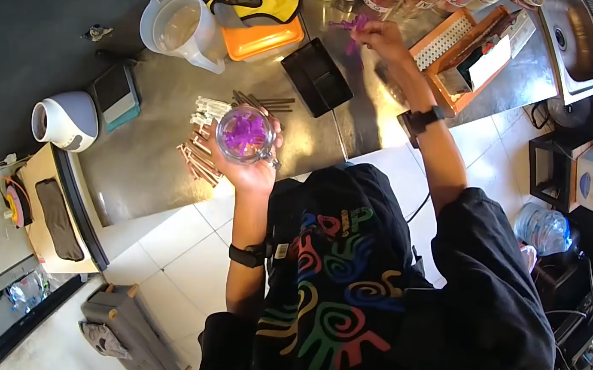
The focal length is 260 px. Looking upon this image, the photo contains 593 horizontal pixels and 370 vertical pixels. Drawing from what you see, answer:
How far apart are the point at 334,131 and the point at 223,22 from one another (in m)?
0.342

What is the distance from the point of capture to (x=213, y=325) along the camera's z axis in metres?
0.348

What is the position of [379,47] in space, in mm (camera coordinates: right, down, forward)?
(138, -224, 375)

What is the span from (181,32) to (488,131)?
1.643 meters

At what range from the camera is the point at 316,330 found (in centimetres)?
23.2

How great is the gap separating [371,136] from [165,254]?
61.34 inches

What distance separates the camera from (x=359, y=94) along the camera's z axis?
572mm

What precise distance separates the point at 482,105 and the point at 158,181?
0.912 meters

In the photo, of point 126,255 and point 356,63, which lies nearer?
point 356,63

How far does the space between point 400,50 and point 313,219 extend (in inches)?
12.54

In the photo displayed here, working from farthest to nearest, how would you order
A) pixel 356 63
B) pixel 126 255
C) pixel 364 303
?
pixel 126 255
pixel 356 63
pixel 364 303

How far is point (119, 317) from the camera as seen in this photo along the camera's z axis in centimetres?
139.0

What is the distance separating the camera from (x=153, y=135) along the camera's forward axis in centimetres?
63.4

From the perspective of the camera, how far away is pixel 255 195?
36.4 cm

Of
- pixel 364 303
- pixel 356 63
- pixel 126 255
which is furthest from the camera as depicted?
pixel 126 255

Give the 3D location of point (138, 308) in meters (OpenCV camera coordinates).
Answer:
(-1.253, 1.021, 1.673)

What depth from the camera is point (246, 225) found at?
37.5 centimetres

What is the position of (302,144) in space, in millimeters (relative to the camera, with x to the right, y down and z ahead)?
(14, -95, 612)

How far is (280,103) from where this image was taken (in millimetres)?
591

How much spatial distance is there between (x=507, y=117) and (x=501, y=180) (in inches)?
16.44

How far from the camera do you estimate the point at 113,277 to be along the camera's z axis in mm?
1803

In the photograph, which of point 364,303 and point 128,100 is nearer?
point 364,303

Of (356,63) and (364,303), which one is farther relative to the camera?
(356,63)
